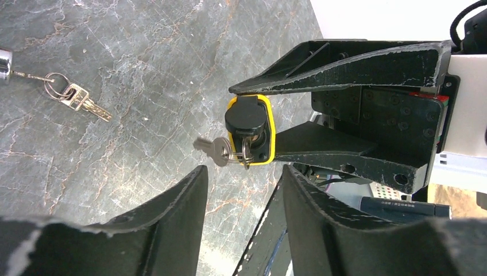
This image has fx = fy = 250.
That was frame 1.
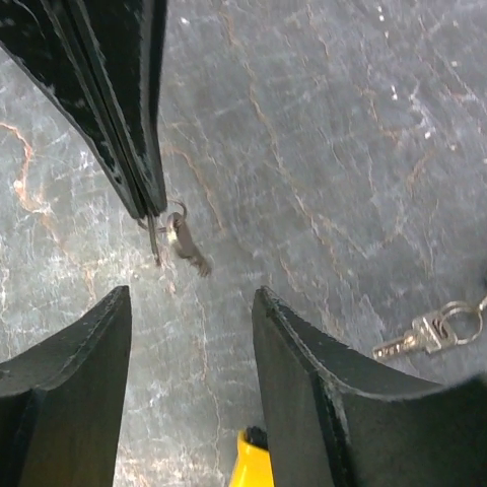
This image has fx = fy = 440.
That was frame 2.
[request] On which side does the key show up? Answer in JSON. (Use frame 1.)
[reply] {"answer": "left"}
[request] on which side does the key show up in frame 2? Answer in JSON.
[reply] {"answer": "right"}
